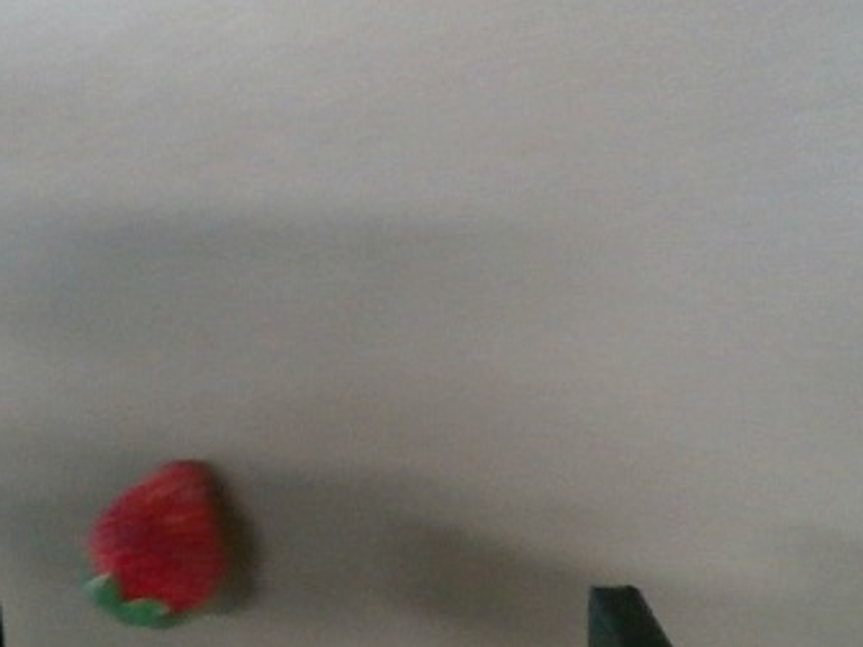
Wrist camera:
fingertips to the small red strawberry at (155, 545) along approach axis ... 7.0 cm
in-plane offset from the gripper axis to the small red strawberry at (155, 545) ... 3.8 cm left, then 2.0 cm down
